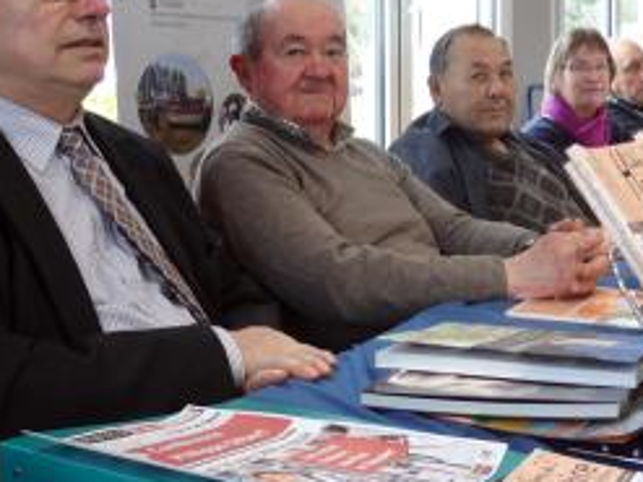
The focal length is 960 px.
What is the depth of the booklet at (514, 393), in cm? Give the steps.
Endpoints: (364, 388), (627, 407)
Real size ~ 27.3 cm
Apparent size = sqrt((627 - 364)**2 + (407 - 388)**2) = 264 px
Depth = focal length * real size / apparent size = 960 * 27.3 / 264 = 99.3 cm
